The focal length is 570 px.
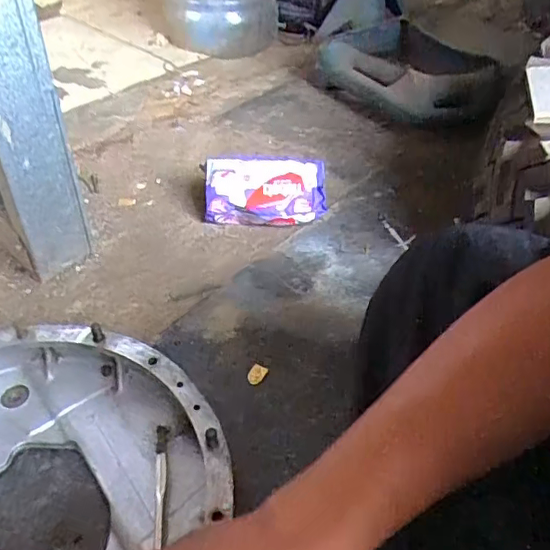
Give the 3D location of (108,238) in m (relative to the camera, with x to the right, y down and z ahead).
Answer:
(-0.209, -0.046, 0.716)

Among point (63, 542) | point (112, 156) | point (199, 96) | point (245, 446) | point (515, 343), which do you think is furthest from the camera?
point (199, 96)

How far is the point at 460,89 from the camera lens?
2.791 feet

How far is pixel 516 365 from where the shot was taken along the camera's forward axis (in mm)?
324

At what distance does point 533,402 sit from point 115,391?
38.3 cm

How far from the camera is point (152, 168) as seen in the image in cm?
82.6

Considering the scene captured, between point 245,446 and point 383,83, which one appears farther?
point 383,83

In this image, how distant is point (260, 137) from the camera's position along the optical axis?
90.0 cm

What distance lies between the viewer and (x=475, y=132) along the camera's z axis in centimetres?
88.4

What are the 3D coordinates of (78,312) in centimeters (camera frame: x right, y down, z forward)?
(-22.3, 4.3, 64.9)

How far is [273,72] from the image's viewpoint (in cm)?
102.9

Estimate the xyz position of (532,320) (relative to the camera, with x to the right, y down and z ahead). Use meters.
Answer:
(0.144, 0.026, 0.321)

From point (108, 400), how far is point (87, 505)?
98 mm

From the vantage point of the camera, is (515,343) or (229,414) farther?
(229,414)

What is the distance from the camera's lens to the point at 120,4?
45.19 inches

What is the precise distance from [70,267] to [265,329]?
244 millimetres

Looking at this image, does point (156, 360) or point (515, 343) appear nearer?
point (515, 343)

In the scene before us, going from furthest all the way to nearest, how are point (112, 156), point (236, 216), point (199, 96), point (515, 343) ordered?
point (199, 96) → point (112, 156) → point (236, 216) → point (515, 343)

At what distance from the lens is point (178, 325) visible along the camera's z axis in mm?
639

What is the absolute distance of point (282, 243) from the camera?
0.74m

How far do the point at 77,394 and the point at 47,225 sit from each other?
7.62 inches

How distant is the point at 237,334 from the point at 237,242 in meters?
0.16

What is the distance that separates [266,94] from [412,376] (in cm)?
75.4
